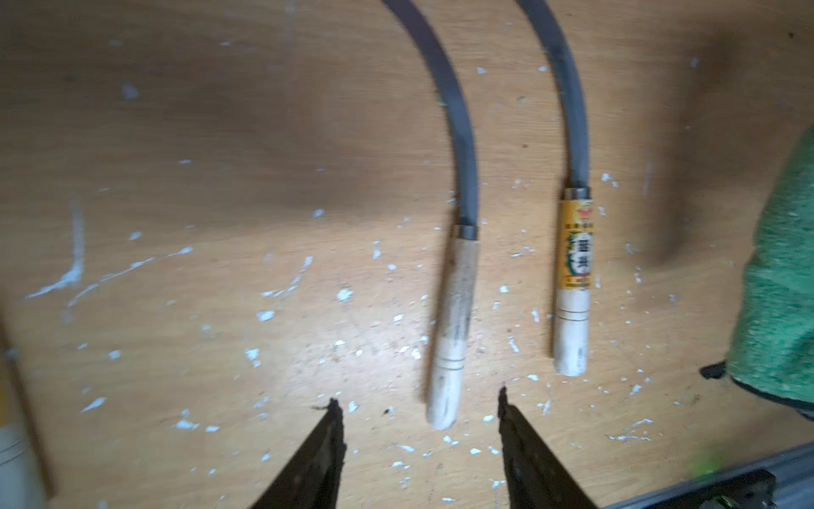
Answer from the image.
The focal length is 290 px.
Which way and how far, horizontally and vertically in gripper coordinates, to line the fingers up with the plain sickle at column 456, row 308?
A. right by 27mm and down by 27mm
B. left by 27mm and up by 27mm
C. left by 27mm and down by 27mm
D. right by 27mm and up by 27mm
A
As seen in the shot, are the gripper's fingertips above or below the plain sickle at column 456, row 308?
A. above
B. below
B
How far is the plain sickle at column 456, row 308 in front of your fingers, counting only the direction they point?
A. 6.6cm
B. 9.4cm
B
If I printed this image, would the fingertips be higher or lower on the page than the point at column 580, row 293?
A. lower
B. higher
A
